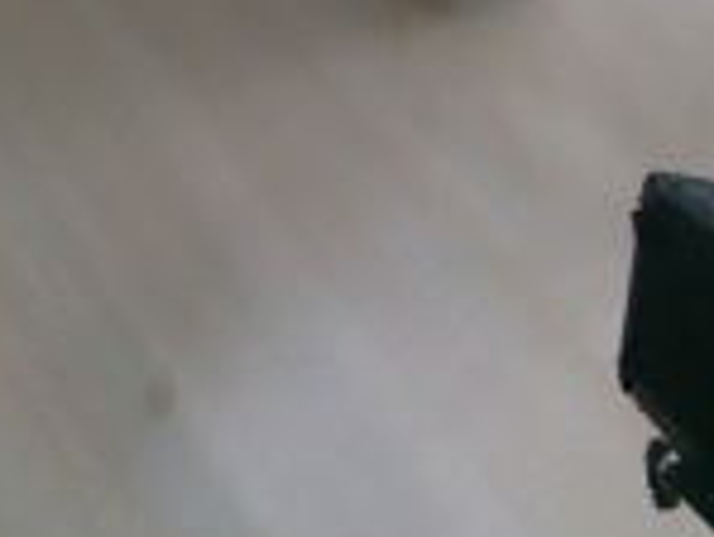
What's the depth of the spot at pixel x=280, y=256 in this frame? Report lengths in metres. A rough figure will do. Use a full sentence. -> Measured from the camera, the spot at pixel x=280, y=256 is 0.21 m away.
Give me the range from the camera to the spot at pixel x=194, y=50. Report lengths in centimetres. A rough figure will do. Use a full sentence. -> From the lens, the spot at pixel x=194, y=50 is about 22 cm away.
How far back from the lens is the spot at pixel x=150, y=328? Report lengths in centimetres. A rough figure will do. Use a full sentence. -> Seen from the camera, the spot at pixel x=150, y=328 lies at a depth of 19 cm.
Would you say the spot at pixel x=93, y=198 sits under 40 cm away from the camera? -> yes
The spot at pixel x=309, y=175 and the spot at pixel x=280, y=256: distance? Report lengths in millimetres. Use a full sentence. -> Between the spot at pixel x=309, y=175 and the spot at pixel x=280, y=256, the distance is 20 mm.
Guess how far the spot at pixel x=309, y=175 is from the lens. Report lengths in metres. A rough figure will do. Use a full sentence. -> Seen from the camera, the spot at pixel x=309, y=175 lies at a depth of 0.21 m.
